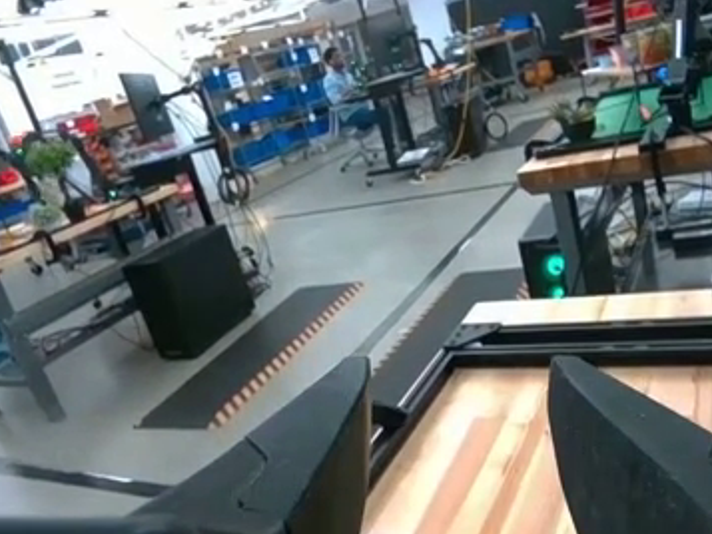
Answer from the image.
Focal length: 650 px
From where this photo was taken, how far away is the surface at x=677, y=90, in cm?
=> 158.2 centimeters.
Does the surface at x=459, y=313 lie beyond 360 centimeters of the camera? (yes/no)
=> no
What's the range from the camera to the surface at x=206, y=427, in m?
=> About 2.640 meters.
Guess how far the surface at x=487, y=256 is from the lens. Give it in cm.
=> Close to 347.1 centimeters.
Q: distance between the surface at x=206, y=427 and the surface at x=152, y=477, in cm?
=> Close to 30.1 centimeters.
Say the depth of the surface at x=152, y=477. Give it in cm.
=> Somewhere near 240.4 centimeters.
